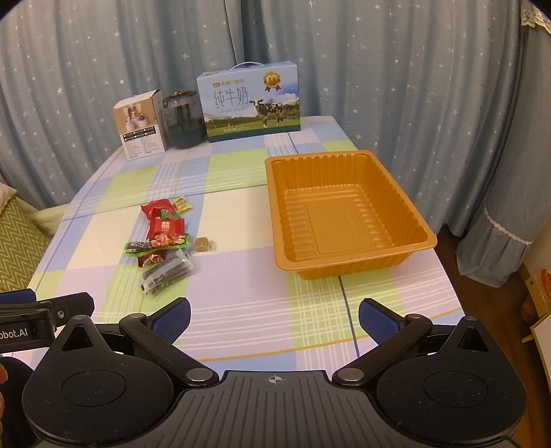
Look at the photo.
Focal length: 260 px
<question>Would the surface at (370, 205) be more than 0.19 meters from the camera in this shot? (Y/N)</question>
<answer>Y.</answer>
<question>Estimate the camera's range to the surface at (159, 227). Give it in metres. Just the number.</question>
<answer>0.414</answer>
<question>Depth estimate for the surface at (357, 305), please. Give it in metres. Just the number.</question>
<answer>0.317</answer>
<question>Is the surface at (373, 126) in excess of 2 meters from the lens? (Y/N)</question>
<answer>N.</answer>
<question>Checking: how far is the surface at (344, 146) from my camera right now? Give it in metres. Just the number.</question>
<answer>0.630</answer>
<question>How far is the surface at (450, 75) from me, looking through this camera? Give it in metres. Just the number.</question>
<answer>0.726</answer>
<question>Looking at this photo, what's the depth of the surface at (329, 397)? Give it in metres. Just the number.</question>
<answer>0.049</answer>
